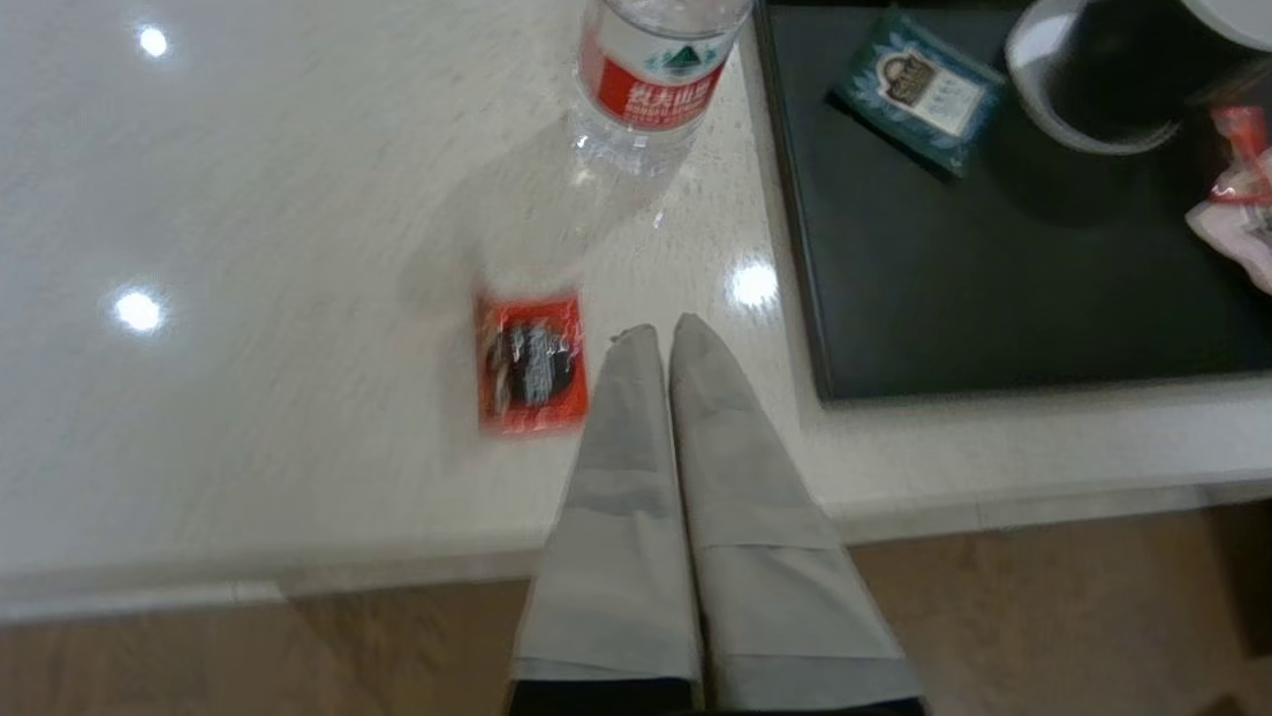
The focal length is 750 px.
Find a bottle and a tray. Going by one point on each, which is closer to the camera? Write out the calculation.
Bottle: at (664, 12), depth ≈ 27.5 cm
Tray: at (1022, 274), depth ≈ 40.7 cm
Comparison: 27.5 < 40.7
Closer to the camera: bottle
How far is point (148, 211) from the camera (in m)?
0.36
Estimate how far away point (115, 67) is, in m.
0.38
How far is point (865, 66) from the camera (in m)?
0.42
